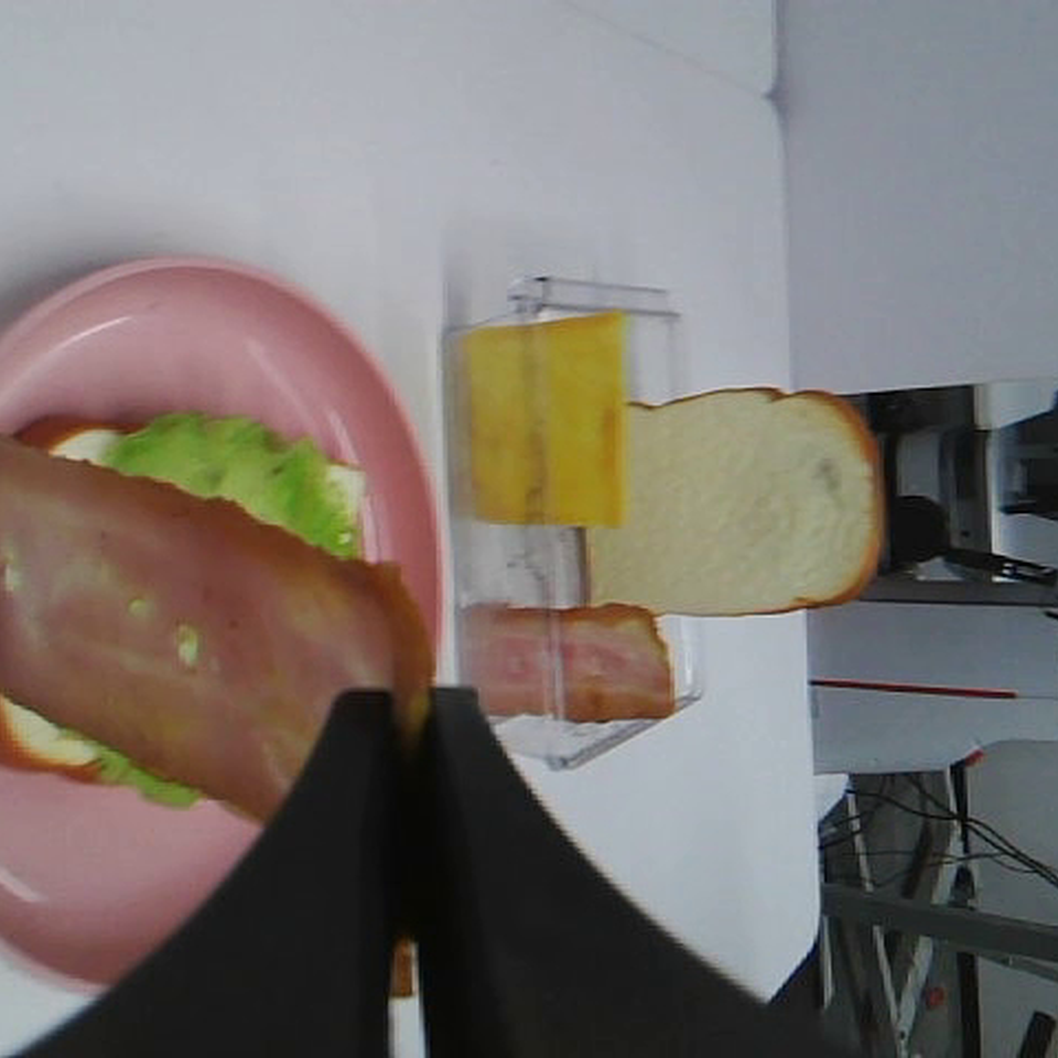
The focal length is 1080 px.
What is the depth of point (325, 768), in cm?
9.8
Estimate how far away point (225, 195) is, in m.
0.37
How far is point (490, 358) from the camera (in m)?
0.45
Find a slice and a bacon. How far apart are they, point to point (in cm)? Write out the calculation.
Slice: pixel (757, 483), depth ≈ 48.6 cm
Bacon: pixel (613, 673), depth ≈ 40.9 cm
Difference in the image plane ≈ 10.6 cm
Depth difference = 48.6 − 40.9 = 7.7 cm
Straight-line distance = √(difference in the image plane² + depth difference²) = √(10.6² + 7.7²) = 13.1 cm
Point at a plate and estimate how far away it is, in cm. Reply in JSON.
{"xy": [76, 871], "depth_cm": 31.2}
